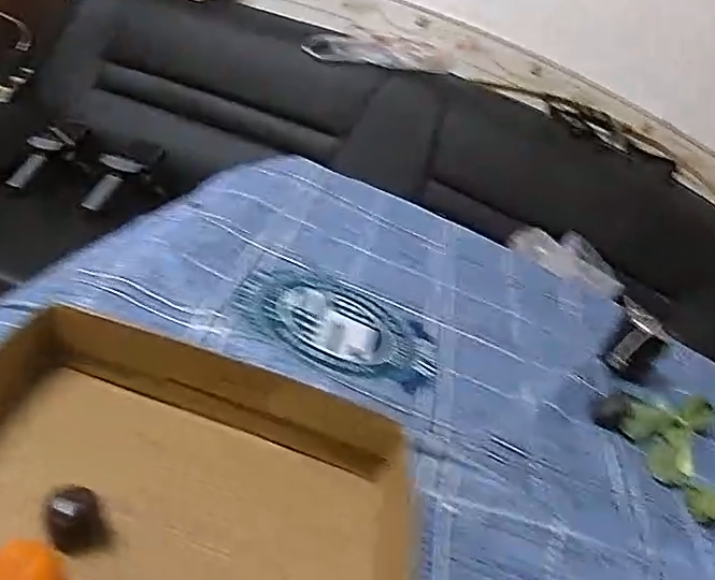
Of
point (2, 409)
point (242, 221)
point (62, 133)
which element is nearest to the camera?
point (2, 409)

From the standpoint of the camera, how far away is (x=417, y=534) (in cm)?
32.4

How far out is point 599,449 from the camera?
0.47 m

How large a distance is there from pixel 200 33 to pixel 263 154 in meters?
0.34

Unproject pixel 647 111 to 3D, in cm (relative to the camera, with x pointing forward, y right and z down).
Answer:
(149.2, 70.2, -47.7)

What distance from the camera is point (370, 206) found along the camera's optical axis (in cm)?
71.2

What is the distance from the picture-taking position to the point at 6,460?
0.849 feet

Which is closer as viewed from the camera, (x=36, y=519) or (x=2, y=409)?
(x=36, y=519)

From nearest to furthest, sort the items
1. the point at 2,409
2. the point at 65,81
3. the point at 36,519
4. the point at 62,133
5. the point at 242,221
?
the point at 36,519 → the point at 2,409 → the point at 242,221 → the point at 62,133 → the point at 65,81

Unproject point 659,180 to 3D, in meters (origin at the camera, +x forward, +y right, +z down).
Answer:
(1.406, 0.683, -0.283)

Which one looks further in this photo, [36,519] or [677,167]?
[677,167]

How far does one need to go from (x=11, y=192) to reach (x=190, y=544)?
121.4 cm

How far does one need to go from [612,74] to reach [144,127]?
1.09m

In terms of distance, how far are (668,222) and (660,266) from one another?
102 mm

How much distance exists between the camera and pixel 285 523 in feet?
0.96

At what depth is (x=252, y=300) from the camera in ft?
1.53

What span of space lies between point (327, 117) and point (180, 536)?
1.24 m

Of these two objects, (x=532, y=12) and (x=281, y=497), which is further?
(x=532, y=12)

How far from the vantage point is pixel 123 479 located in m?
0.28

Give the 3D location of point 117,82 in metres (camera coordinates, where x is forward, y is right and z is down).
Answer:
(1.452, -0.547, -0.519)

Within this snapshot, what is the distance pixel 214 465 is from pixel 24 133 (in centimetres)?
128.9

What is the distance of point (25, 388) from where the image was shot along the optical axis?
0.30 metres

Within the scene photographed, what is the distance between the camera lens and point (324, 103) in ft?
4.60
